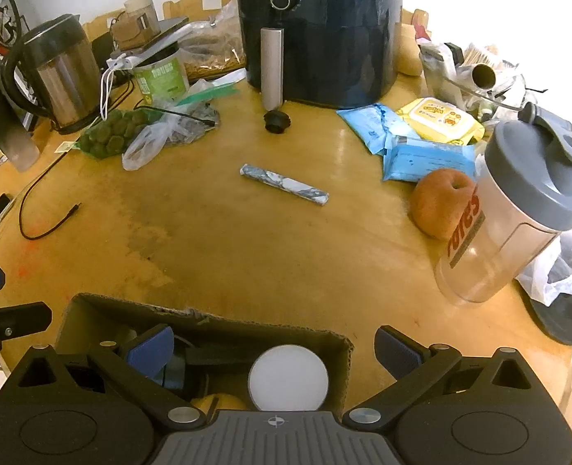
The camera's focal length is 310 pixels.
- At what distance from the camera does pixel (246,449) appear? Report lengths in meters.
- 0.045 meters from the camera.
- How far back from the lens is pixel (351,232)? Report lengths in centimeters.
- It's 33.1 centimeters away.
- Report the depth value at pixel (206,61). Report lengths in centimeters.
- The camera is 58.0 centimeters from pixel (206,61).
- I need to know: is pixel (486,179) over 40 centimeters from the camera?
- nope
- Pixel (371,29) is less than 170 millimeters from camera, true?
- nope
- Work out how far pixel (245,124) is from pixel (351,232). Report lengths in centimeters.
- Roughly 25.3 centimeters in a straight line.
